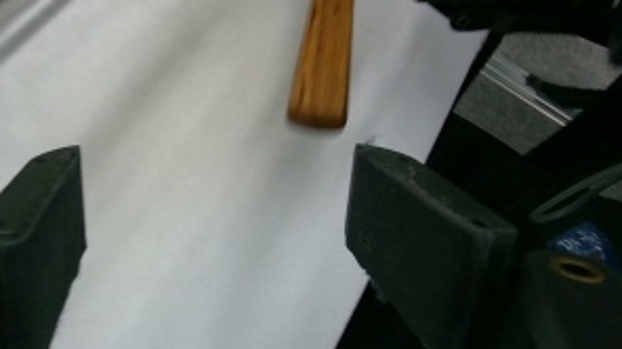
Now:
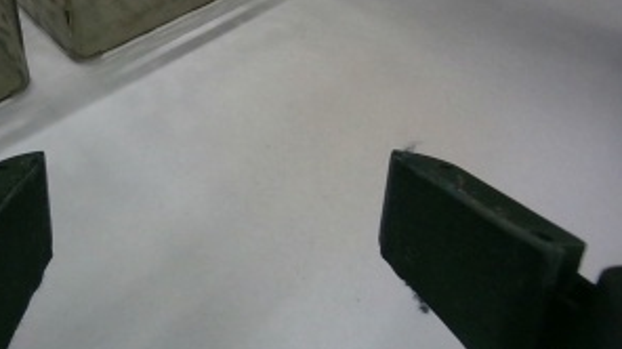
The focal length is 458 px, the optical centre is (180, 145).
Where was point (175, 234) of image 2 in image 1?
hidden
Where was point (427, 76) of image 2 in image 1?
[267, 27]
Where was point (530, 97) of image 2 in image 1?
[358, 34]
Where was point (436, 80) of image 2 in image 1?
[274, 31]
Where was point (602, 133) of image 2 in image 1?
[412, 63]
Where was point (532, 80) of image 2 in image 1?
[362, 14]
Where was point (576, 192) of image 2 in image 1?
[384, 130]
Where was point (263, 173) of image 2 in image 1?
[113, 172]
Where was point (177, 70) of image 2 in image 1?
[15, 68]
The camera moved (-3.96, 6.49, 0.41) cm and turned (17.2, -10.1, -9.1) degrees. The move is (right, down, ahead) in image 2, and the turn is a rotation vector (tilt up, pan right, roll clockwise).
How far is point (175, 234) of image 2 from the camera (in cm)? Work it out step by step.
Match in image 1: hidden, so can't triangulate
Depth by eye ≈ 18.8 cm
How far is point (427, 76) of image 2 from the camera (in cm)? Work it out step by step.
Match in image 1: (267, 27)
Lens distortion: small
Corrected for the turn = (267, 27) rotated by (-17.2, 10.1, 9.1) degrees = (358, 186)
Disparity in y = 186 - 76 = 110 px
Pixels from centre = 186 - 145 = 41 px
Depth = (focal length · move down - pixels from centre · move ahead) / disparity = (458 · 6.49 - 41 · 0.41) / 110 = (2972.42 - 16.81) / 110 = 2955.61 / 110 = 26.9 cm
